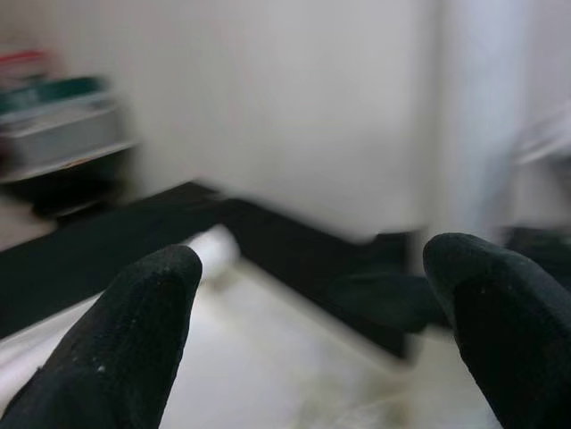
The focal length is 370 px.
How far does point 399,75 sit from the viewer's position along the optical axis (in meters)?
0.428

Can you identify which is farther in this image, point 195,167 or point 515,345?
point 195,167

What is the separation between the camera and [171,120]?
82.5cm

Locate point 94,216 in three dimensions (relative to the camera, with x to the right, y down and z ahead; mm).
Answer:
(-427, 5, 797)

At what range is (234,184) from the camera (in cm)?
77.1

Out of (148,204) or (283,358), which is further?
(148,204)

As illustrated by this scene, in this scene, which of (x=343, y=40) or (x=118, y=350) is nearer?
(x=118, y=350)

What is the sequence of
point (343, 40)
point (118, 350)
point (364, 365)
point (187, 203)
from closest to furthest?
point (118, 350) < point (364, 365) < point (343, 40) < point (187, 203)

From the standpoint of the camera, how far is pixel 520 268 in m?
0.071

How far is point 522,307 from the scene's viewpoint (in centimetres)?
6.6

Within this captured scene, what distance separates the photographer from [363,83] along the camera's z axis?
18.40 inches

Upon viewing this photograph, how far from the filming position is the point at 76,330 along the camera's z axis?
60 mm

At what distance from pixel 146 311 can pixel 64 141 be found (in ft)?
3.240

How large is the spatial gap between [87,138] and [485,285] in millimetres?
1023

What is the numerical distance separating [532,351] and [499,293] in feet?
0.039

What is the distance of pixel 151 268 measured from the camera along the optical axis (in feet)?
0.251

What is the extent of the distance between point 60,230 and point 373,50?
28.32 inches

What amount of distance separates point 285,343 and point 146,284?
0.287 metres

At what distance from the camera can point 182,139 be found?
827mm

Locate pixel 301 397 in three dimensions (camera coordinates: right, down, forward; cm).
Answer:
(1.0, 14.4, 28.4)

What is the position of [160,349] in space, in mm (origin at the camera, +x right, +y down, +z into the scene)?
(-26, 28, 74)

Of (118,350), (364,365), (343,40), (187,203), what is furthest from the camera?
(187,203)

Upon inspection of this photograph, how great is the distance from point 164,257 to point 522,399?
0.251 feet
